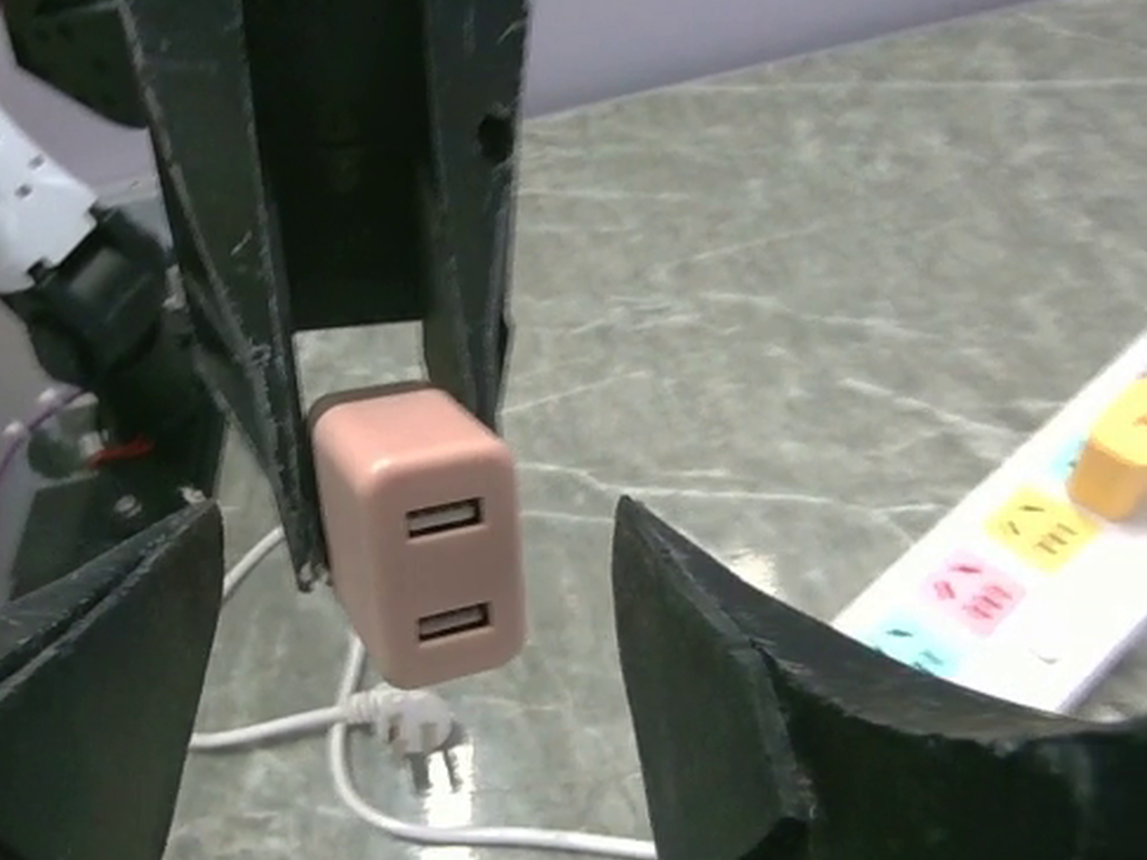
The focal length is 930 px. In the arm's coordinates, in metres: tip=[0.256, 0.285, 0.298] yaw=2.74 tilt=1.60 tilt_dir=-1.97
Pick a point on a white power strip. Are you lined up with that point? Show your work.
White power strip: at (1018, 602)
Where the gripper would land if lowered straight down: (413, 521)
Error right in the image ≈ 0.175 m
Error up in the image ≈ 0.102 m (measured parallel to the ground, though from here the point appears below the landing spot)
Image right, in the arm's axes = (cos(yaw), sin(yaw)) = (cos(2.74), sin(2.74)) = (-0.920, 0.391)
Image up, in the arm's axes = (-sin(yaw), cos(yaw)) = (-0.391, -0.920)
Move = error right × image right + error up × image up = 0.175 × (-0.920, 0.391) + 0.102 × (-0.391, -0.920) = (-0.201, -0.025) m
New position = tip + move = (0.256, 0.285) + (-0.201, -0.025) = (0.055, 0.260) m
Length of the move = √((-0.201)² + (-0.025)²) = 0.203 m
Lined up (within 0.02 m)? 0.203 ≥ 0.02, so no
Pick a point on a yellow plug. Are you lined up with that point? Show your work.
Yellow plug: at (1131, 446)
Where the gripper would land if lowered straight down: (413, 521)
Error right in the image ≈ 0.222 m
Error up in the image ≈ 0.141 m
Image right, in the arm's axes = (cos(yaw), sin(yaw)) = (cos(2.74), sin(2.74)) = (-0.920, 0.391)
Image up, in the arm's axes = (-sin(yaw), cos(yaw)) = (-0.391, -0.920)
Move = error right × image right + error up × image up = 0.222 × (-0.920, 0.391) + 0.141 × (-0.391, -0.920) = (-0.259, -0.043) m
New position = tip + move = (0.256, 0.285) + (-0.259, -0.043) = (-0.003, 0.242) m
Length of the move = √((-0.259)² + (-0.043)²) = 0.263 m
Lined up (within 0.02 m)? 0.263 ≥ 0.02, so no
